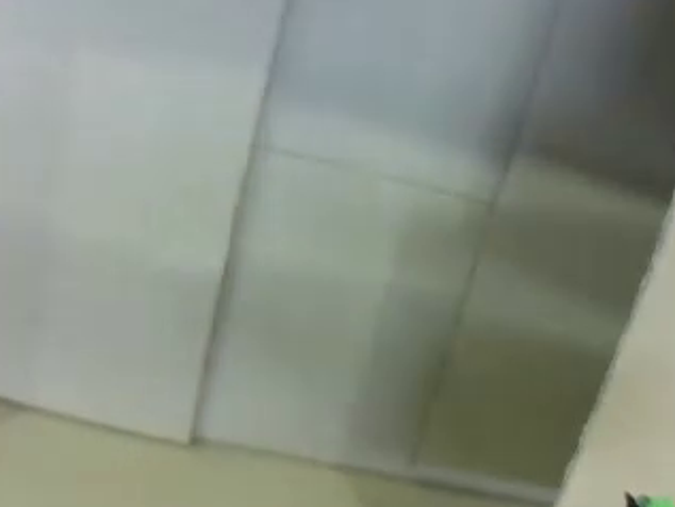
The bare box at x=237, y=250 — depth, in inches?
11.5 inches
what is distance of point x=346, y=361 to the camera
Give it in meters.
0.305 meters
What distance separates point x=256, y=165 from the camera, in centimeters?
28.5 centimeters
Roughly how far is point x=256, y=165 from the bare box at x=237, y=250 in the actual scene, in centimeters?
3.3 centimeters
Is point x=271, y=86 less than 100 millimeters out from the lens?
no
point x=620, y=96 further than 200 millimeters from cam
yes
